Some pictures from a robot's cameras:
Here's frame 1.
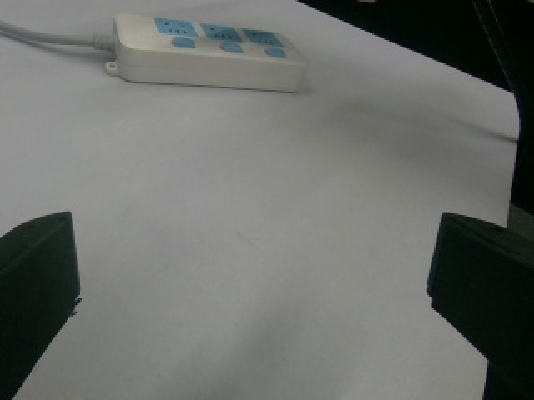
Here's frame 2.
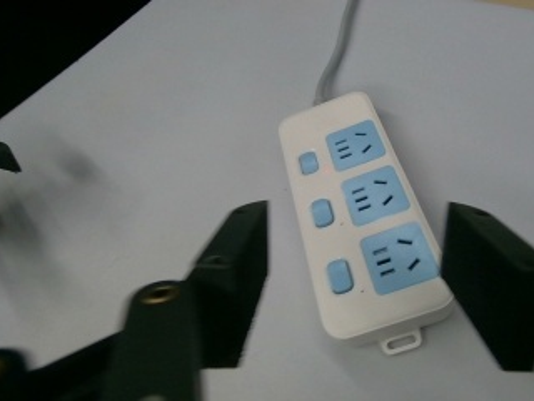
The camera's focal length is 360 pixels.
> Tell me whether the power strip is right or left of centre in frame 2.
right
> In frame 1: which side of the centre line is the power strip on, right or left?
left
